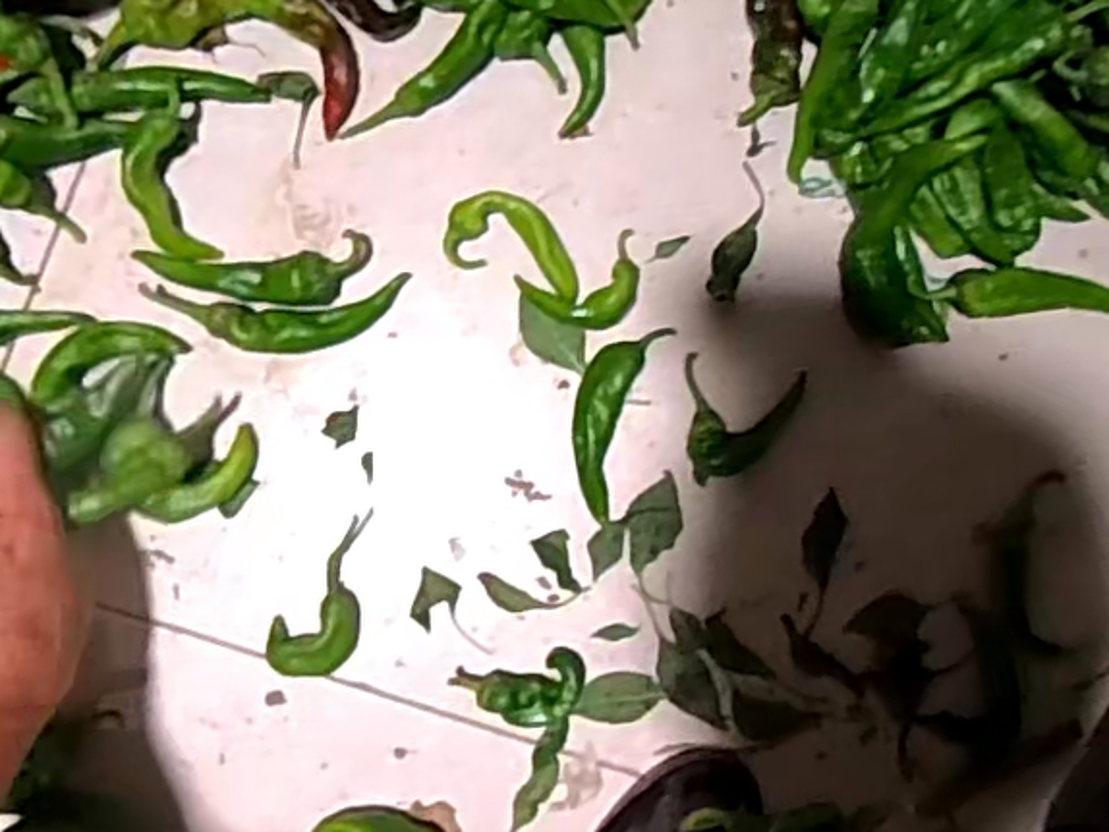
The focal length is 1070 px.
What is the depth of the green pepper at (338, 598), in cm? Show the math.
Edges: (371, 515), (266, 647)
Real size: about 8.1 cm
Size in pixels = sqrt((371 - 266)^2 + (647 - 515)^2) = 169 px
Distance = focal length * real size / size in pixels = 1070 * 8.1 / 169 = 51.3 cm
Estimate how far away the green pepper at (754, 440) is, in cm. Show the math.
Edges: (695, 353), (696, 482)
Real size: about 6.5 cm
Size in pixels = sqrt((696 - 695)^2 + (482 - 353)^2) = 129 px
Distance = focal length * real size / size in pixels = 1070 * 6.5 / 129 = 53.9 cm
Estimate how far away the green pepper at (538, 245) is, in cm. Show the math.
Edges: (443, 236), (579, 281)
Real size: about 7.0 cm
Size in pixels = sqrt((579 - 443)^2 + (281 - 236)^2) = 143 px
Distance = focal length * real size / size in pixels = 1070 * 7.0 / 143 = 52.4 cm
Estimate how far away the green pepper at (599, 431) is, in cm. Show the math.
Edges: (664, 327), (595, 521)
Real size: about 10.2 cm
Size in pixels = sqrt((664 - 595)^2 + (521 - 327)^2) = 206 px
Distance = focal length * real size / size in pixels = 1070 * 10.2 / 206 = 53.0 cm
